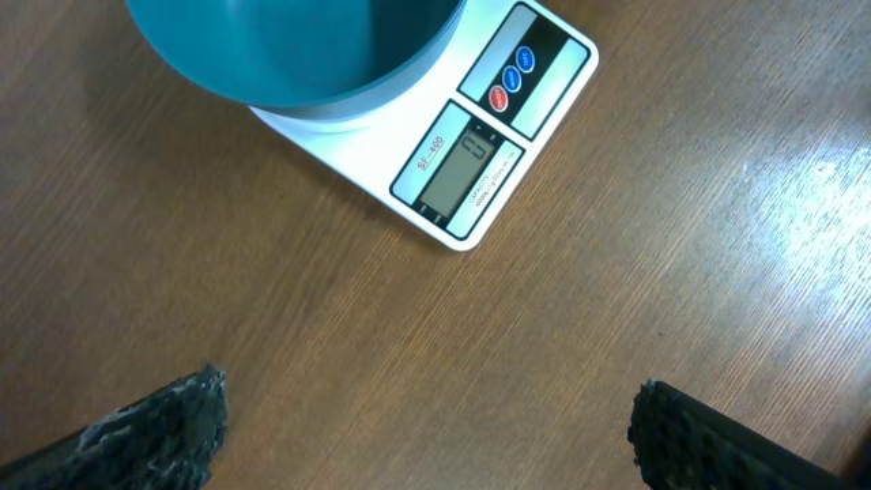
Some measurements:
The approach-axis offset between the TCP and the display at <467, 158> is 0.192 metres.
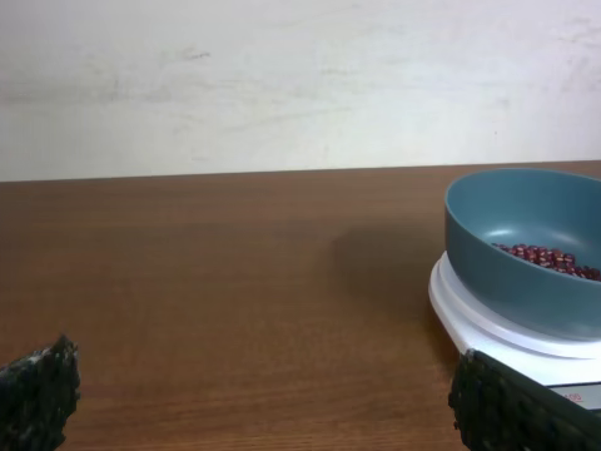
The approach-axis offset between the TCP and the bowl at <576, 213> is 0.250 metres.
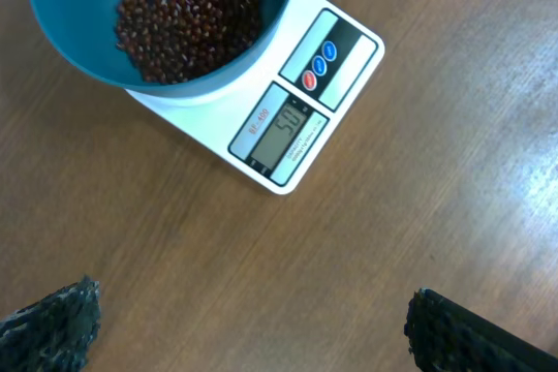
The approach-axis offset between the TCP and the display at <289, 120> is 0.195 metres.
